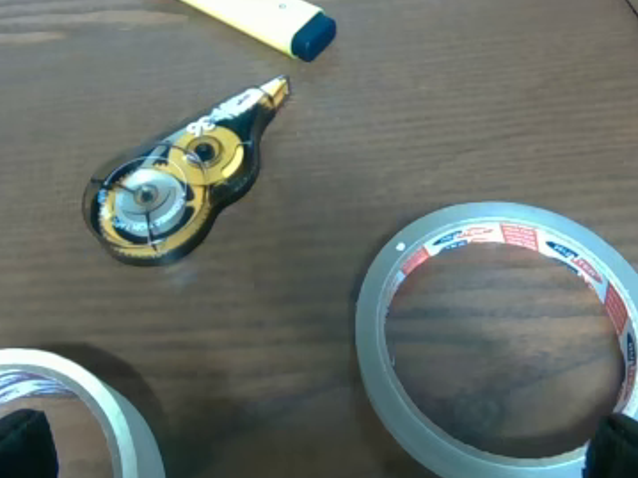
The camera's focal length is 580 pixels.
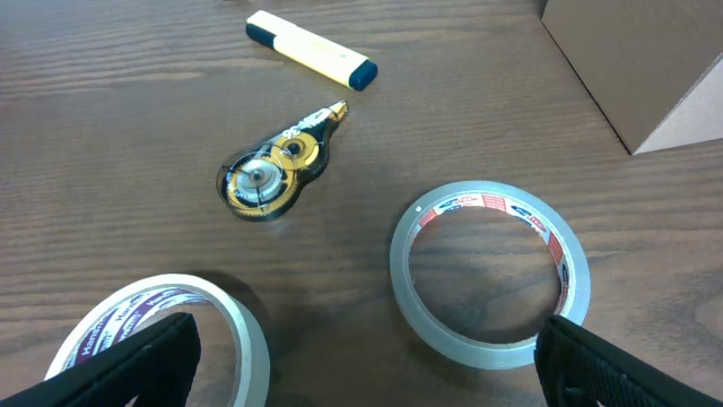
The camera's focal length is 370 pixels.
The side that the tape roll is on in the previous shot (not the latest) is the right.
